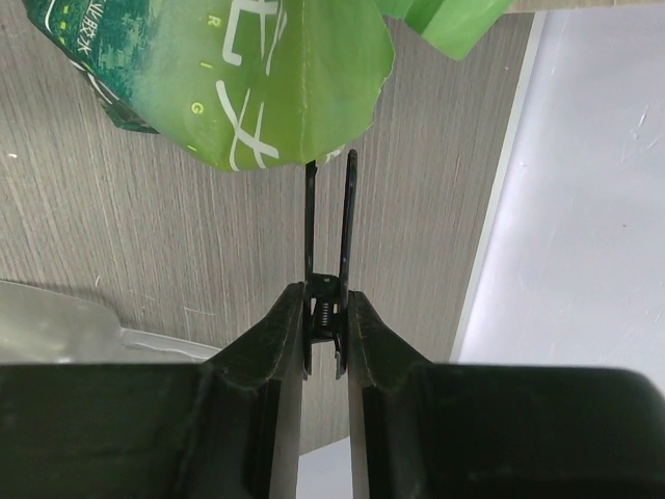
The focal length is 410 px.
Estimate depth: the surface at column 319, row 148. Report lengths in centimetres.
Looks like 10.9 cm.
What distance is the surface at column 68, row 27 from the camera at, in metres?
About 0.132 m.
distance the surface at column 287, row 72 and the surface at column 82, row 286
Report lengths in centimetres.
It's about 25.8 cm.
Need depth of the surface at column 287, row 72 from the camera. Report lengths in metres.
Roughly 0.104 m.
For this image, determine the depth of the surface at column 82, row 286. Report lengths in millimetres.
The surface at column 82, row 286 sits about 287 mm away.
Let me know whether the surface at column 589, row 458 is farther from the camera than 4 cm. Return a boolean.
false
